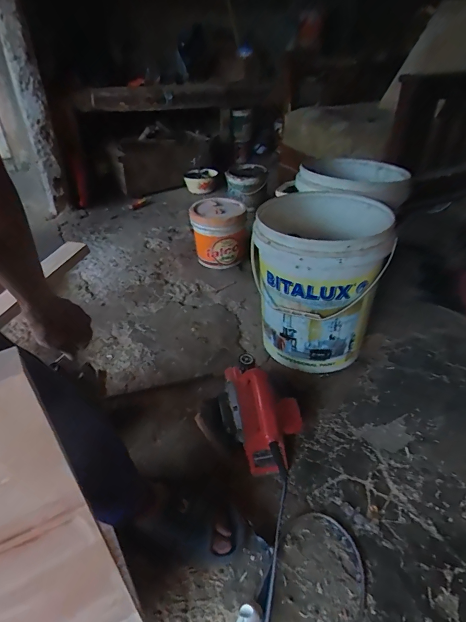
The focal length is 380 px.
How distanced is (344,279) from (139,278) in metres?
0.793

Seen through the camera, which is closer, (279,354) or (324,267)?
(324,267)

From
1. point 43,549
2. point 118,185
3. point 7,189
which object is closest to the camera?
point 43,549

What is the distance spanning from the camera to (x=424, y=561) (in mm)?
621

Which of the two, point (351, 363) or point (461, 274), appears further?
point (461, 274)

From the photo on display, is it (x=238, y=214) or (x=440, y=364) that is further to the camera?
(x=238, y=214)

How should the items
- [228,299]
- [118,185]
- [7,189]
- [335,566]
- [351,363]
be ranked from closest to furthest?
[7,189], [335,566], [351,363], [228,299], [118,185]

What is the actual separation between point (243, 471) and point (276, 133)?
6.051 feet

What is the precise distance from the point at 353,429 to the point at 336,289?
0.310m

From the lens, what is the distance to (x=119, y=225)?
1.683 metres

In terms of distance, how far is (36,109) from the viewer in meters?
1.506

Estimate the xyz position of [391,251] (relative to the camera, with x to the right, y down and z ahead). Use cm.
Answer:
(31.9, -12.0, 76.9)

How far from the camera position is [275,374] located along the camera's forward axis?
93.5cm

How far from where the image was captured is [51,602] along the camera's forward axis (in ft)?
1.016

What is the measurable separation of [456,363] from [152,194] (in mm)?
1528

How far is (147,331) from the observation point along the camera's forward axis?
3.618 ft

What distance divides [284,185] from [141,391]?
2.595ft

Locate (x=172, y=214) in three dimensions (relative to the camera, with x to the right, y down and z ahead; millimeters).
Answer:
(-286, -456, 1794)

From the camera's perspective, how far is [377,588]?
0.591m

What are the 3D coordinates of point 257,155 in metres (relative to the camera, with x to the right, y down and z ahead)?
(0.148, -0.949, 2.328)

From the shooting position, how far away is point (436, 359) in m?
0.991

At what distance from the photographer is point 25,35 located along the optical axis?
1.367 meters

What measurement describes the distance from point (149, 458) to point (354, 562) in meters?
0.420
